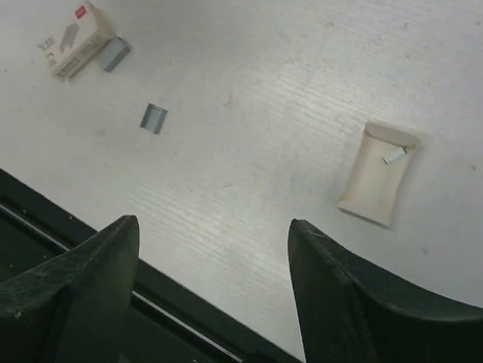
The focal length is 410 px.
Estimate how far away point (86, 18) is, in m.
0.293
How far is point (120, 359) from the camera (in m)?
0.292
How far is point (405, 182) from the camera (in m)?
0.232
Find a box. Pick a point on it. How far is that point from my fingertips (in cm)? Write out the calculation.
Where the fingertips would meet: pixel (212, 225), depth ≈ 14.9 cm
Box: pixel (77, 40), depth ≈ 29.4 cm
Forward = object depth - fingertip depth = 29.4 - 14.9 = 14.5 cm
Right of the fingertips ≈ -9.9 cm
Down from the fingertips ≈ -11.4 cm
Total distance = √(forward² + right² + down²) = √(14.5² + (-9.9)² + (-11.4)²) = 20.9 cm
